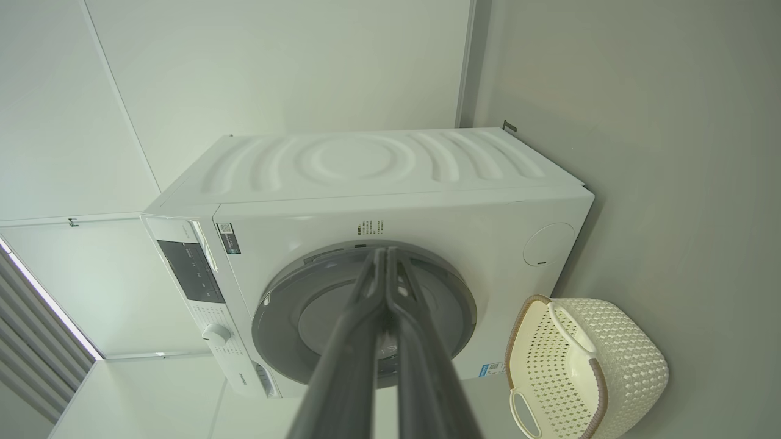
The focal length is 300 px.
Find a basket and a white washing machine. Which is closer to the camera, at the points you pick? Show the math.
Basket: pixel (568, 380), depth ≈ 63.4 cm
White washing machine: pixel (277, 211), depth ≈ 48.7 cm
Comparison: 48.7 < 63.4
Answer: white washing machine
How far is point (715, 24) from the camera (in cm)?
35.4
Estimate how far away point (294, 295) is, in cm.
54.3
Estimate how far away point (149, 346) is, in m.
1.413
